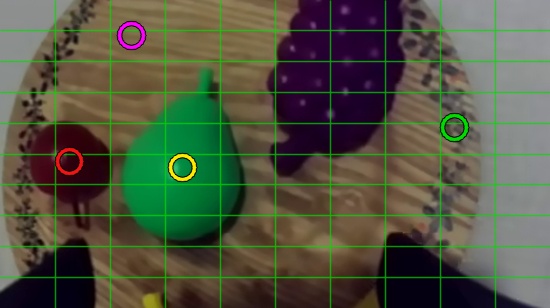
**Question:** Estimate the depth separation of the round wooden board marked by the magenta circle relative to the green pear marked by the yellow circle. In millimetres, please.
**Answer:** 87

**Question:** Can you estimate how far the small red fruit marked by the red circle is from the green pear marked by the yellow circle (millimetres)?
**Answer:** 86

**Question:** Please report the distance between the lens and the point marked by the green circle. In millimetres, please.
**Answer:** 255

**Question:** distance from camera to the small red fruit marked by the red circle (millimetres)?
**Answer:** 264

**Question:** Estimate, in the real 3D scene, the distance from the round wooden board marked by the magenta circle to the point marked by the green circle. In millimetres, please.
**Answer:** 231

